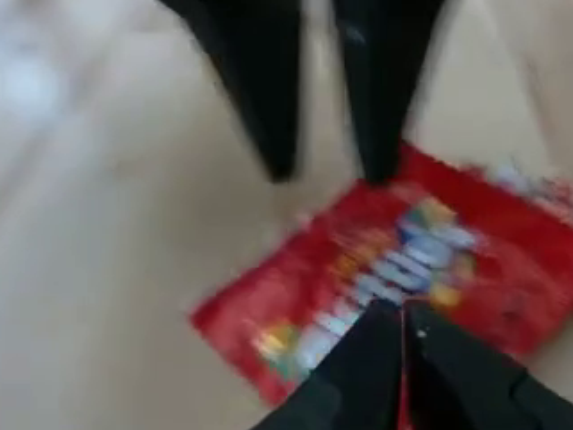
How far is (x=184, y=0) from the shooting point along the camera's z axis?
0.17 meters

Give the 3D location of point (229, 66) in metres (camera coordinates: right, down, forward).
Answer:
(-0.016, -0.043, 0.173)

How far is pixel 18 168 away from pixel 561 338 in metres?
0.19

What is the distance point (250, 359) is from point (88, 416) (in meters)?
0.04

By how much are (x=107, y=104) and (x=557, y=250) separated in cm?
18.5

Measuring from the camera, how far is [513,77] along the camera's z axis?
0.736 feet

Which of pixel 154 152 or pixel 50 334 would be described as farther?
pixel 154 152

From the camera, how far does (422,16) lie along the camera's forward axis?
0.459 ft

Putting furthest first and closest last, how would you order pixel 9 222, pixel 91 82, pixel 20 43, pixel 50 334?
pixel 20 43 > pixel 91 82 > pixel 9 222 > pixel 50 334

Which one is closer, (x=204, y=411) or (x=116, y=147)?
(x=204, y=411)

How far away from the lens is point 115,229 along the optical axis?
0.605ft

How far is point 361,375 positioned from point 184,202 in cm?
12.7

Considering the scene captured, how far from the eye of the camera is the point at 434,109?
0.21 m

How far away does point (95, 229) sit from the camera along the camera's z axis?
0.19 m

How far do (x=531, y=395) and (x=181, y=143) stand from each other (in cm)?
17.2

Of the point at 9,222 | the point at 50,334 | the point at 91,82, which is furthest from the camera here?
the point at 91,82

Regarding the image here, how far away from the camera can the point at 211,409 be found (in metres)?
0.13

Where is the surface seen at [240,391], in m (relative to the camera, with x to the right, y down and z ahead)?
(-0.010, 0.041, 0.134)

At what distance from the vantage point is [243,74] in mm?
174

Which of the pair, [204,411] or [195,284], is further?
[195,284]

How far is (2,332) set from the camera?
0.16m

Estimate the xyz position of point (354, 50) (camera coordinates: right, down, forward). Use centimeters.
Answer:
(1.6, -3.9, 13.6)

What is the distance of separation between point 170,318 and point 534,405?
10.8 cm
